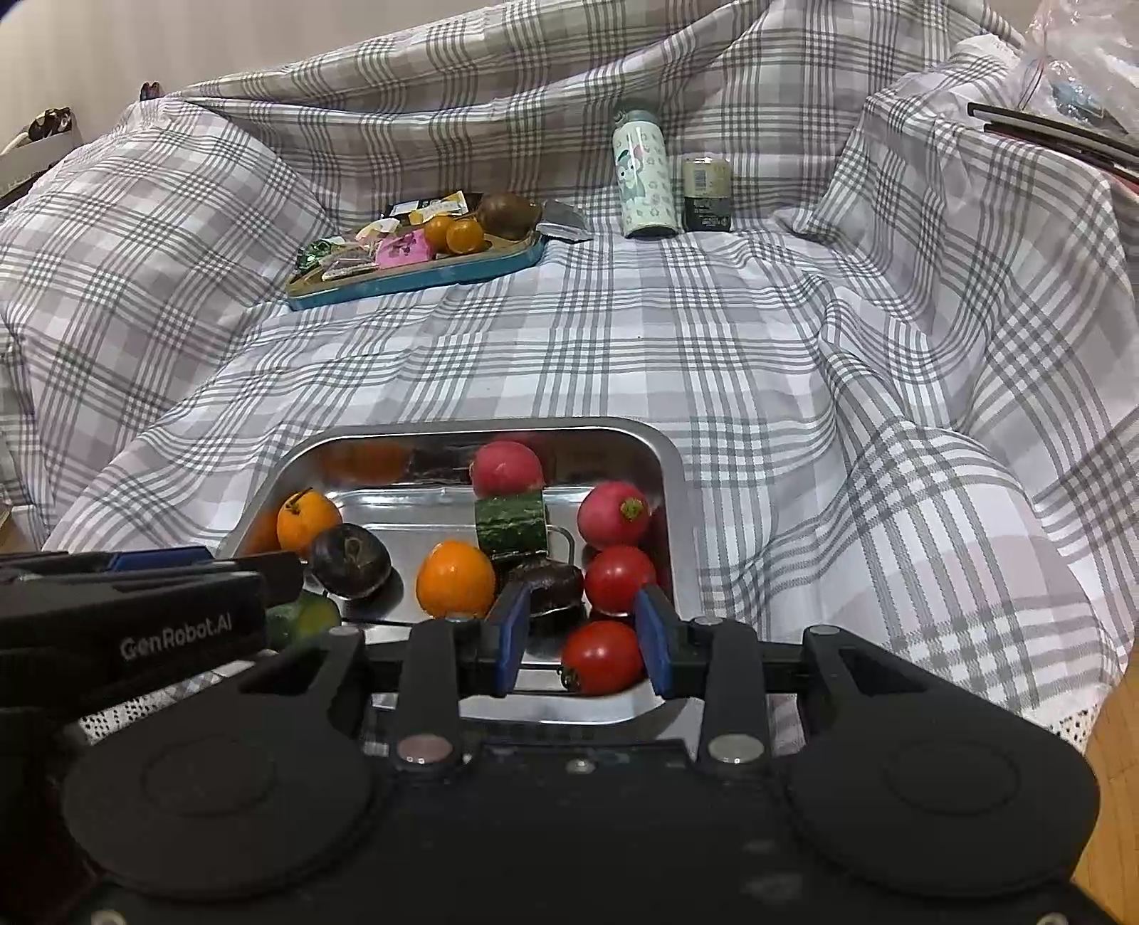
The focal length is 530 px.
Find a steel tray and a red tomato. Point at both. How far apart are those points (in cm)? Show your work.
Steel tray: at (425, 502), depth ≈ 31.9 cm
Red tomato: at (618, 573), depth ≈ 23.8 cm
Difference across the image ≈ 11.7 cm
Depth difference = 31.9 - 23.8 = 8.1 cm
Distance = sqrt(difference across the image^2 + depth difference^2) = sqrt(11.7^2 + 8.1^2) = 14.2 cm
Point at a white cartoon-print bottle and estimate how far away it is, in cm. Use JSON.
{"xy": [638, 142], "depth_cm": 55.0}
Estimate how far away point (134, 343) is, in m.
0.396
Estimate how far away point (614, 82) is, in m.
0.514
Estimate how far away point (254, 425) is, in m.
0.373
